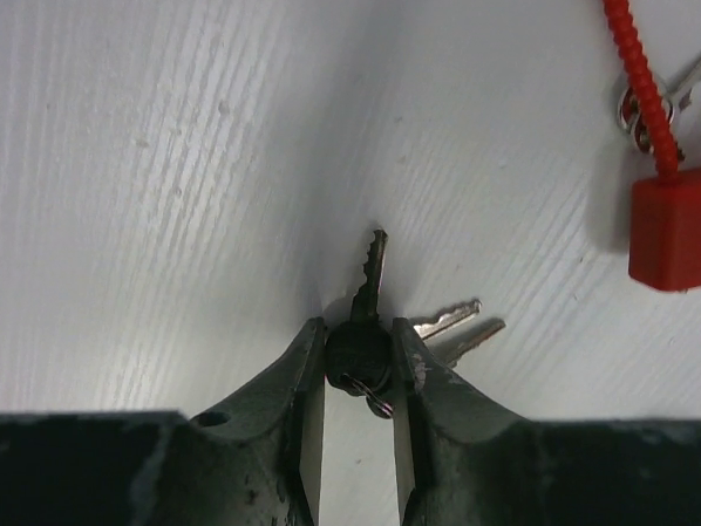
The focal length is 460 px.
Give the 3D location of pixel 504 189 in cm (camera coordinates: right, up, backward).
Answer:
(4.5, 2.2, -13.3)

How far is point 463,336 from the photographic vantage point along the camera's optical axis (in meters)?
0.157

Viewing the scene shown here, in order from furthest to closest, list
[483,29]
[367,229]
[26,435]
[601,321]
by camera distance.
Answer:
[601,321]
[367,229]
[483,29]
[26,435]

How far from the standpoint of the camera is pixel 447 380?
0.305 feet

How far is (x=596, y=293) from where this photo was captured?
0.152 m

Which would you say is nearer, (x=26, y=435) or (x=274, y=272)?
(x=26, y=435)

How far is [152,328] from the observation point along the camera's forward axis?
5.79 inches

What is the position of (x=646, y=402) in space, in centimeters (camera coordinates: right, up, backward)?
(12.0, -5.6, -17.8)

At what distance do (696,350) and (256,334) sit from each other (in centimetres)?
16.4

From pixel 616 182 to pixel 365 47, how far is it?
84 mm

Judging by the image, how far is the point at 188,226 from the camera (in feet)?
0.434

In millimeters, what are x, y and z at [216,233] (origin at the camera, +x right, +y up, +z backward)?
(-39, 8, -134)

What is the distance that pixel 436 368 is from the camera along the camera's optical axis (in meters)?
0.099

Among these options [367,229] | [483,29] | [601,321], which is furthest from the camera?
[601,321]

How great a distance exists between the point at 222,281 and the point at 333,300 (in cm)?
3.5

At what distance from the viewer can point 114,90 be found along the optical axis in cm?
11.5

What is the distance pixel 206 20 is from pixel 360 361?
0.101m

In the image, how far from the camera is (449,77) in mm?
118

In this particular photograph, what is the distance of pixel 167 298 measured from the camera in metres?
0.143

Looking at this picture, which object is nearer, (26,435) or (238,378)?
(26,435)

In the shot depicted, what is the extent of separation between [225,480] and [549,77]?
0.121 metres

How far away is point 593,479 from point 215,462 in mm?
33

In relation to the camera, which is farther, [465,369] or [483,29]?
[465,369]
